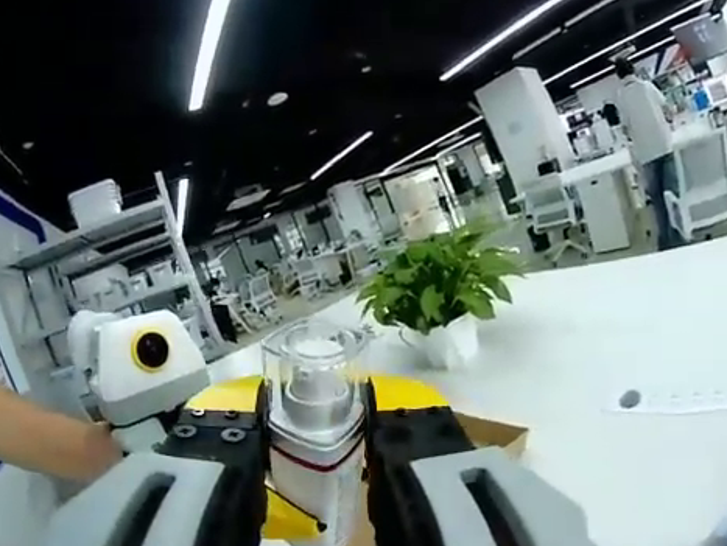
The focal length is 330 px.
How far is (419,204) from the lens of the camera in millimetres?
5765

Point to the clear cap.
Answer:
[315, 377]

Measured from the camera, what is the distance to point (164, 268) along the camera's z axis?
2991mm

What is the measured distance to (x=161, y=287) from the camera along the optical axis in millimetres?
1887

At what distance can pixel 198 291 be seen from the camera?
2.089m

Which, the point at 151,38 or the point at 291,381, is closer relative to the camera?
the point at 291,381

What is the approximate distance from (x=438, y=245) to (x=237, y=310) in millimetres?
5334

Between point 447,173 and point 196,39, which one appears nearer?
point 196,39

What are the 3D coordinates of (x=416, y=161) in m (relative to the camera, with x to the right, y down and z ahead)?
(1.021, -2.044, 5.787)

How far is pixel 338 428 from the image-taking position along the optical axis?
91 millimetres

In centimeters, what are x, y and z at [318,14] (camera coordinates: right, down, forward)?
(-27.6, -194.9, 190.7)

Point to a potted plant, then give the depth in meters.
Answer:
(442,283), 0.698 meters

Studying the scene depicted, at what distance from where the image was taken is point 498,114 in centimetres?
496.2

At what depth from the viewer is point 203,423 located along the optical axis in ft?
0.241

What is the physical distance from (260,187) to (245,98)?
2978 millimetres

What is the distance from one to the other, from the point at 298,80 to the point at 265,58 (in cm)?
62.1

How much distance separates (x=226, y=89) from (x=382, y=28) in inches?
61.35

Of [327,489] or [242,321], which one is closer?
[327,489]

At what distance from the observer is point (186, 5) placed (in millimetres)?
1245
